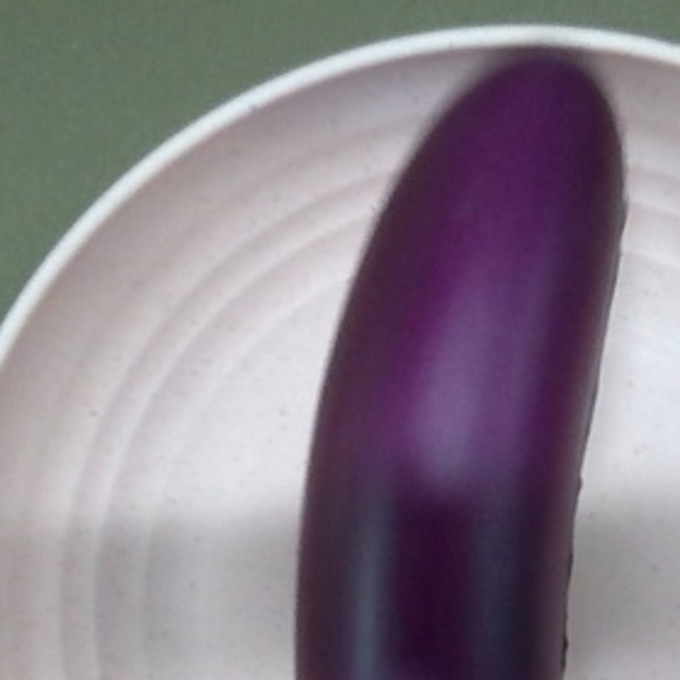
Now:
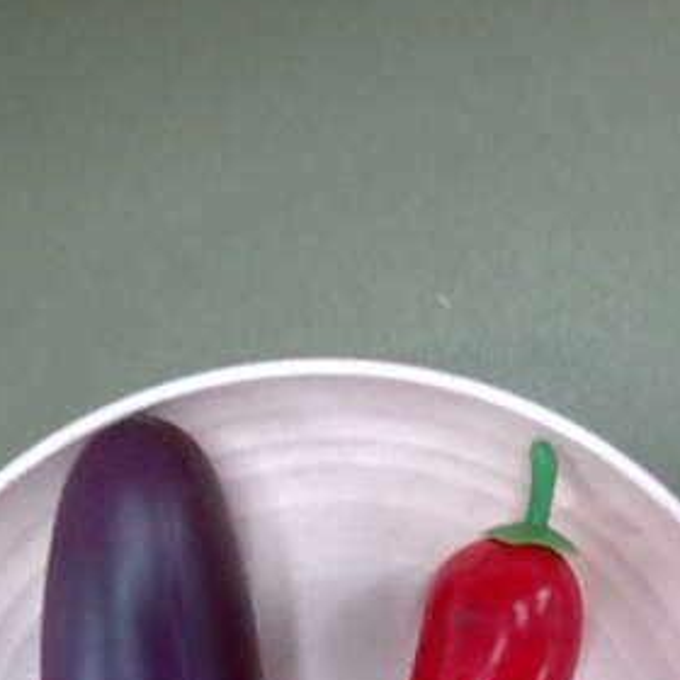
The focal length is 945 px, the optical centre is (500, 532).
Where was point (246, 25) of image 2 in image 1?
out of view
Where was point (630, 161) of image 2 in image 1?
out of view
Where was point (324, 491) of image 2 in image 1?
hidden
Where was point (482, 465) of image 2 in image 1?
out of view
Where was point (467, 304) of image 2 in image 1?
out of view
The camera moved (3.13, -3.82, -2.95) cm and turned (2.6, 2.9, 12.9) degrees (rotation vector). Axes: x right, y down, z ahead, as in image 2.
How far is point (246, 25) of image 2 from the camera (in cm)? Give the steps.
Same point in image 1: out of view, so can't triangulate
Depth by eye ≈ 20.1 cm
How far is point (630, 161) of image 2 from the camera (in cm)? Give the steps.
Same point in image 1: out of view, so can't triangulate
Depth by eye ≈ 20.5 cm
